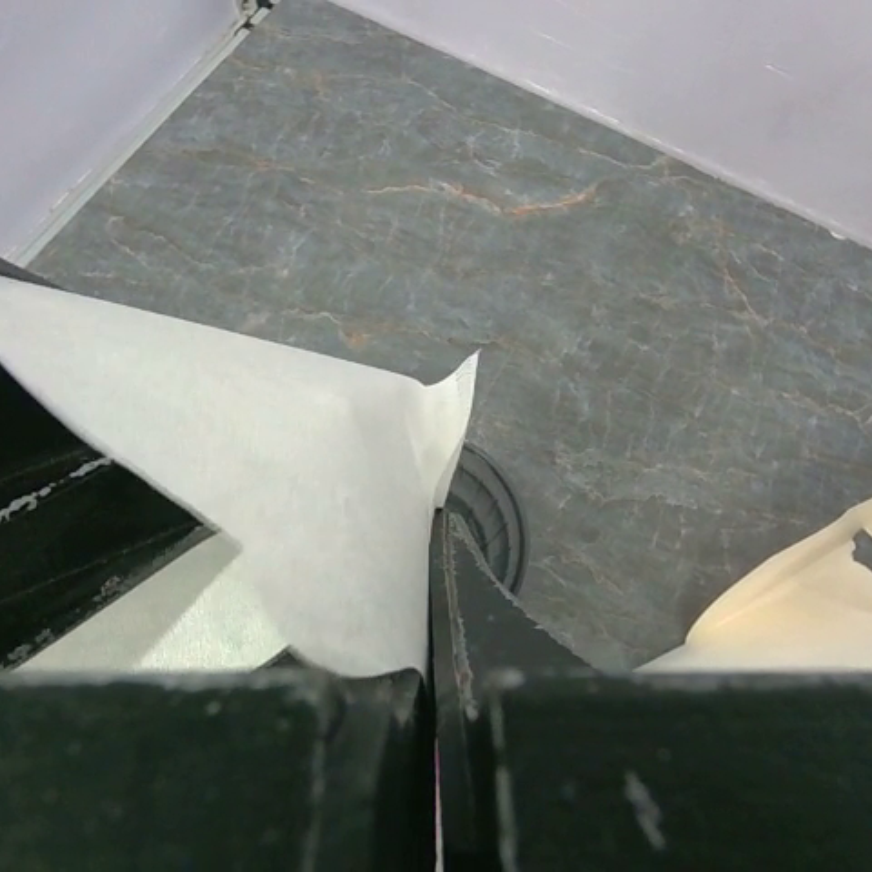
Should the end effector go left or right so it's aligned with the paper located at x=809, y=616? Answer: Should be right.
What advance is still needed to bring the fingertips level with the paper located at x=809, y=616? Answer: Still 4 inches.
